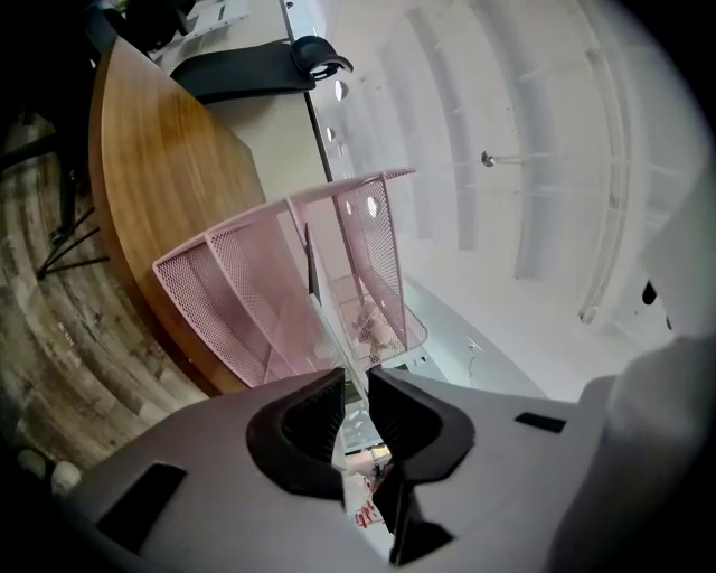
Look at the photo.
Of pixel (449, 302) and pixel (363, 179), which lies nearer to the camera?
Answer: pixel (363, 179)
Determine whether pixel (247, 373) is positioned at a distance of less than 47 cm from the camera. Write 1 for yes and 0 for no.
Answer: 1
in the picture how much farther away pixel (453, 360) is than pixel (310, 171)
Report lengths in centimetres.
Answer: approx. 239.6 cm
